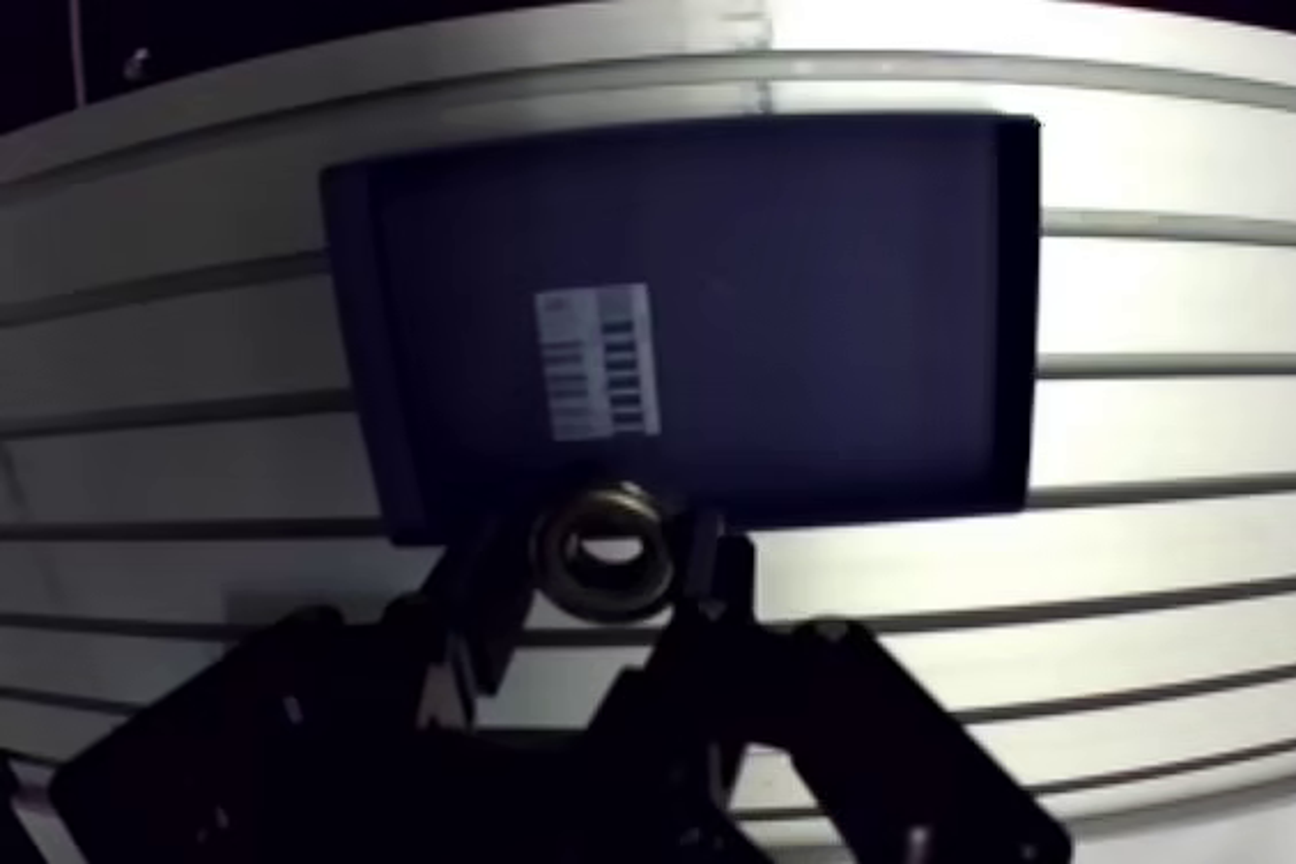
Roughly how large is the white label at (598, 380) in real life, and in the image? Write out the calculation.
Real size ≈ 4.9 cm
Endpoints: (591, 289), (604, 438)
Apparent size = √((604 - 591)² + (438 - 289)²) = 150 px
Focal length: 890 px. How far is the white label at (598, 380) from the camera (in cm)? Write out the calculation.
Depth = focal length · real size / apparent size = 890 · 4.9 / 150 = 29.1 cm
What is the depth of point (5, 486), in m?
0.291
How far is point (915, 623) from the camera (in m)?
0.334
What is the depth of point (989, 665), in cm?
33.7
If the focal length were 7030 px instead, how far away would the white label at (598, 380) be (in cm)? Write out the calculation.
Depth = focal length · real size / apparent size = 7030 · 4.9 / 150 = 229.6 cm
